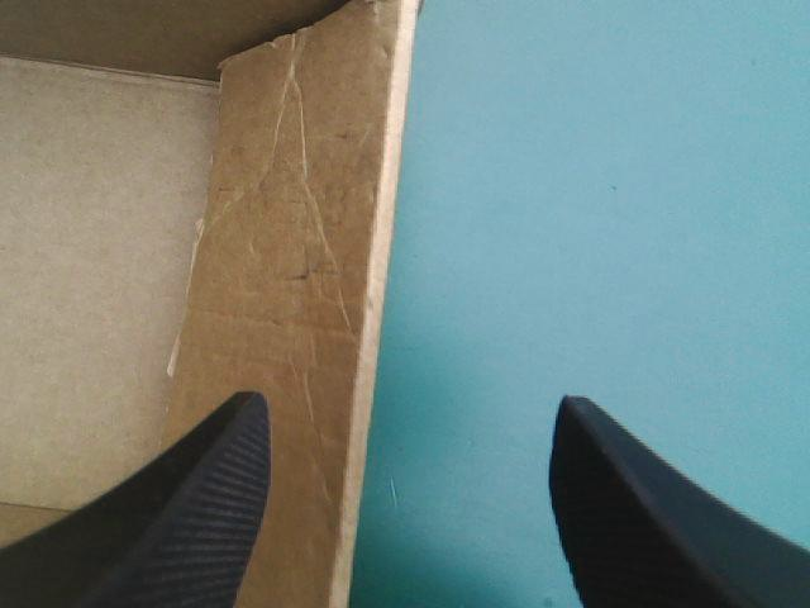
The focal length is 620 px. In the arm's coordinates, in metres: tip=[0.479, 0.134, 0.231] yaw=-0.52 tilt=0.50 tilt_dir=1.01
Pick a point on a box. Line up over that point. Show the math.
Box: pixel (128, 345)
Where the gripper would land: (397, 398)
Error right in the picture ~ -0.109 m
Error up in the picture ~ 0.021 m
Picture right, in the arm's axes = (cos(yaw), sin(yaw)) = (cos(-0.52), sin(-0.52)) = (0.868, -0.497)
Picture up, in the arm's axes = (-sin(yaw), cos(yaw)) = (0.497, 0.868)
Move = error right * picture right + error up * picture up = -0.109 * (0.868, -0.497) + 0.021 * (0.497, 0.868) = (-0.084, 0.072) m
Target = tip + move = (0.479, 0.134) + (-0.084, 0.072) = (0.395, 0.206) m
Distance to move = sqrt((-0.084)**2 + 0.072**2) = 0.111 m
Already lined up (within 0.02 m)? 0.111 >= 0.02, so no
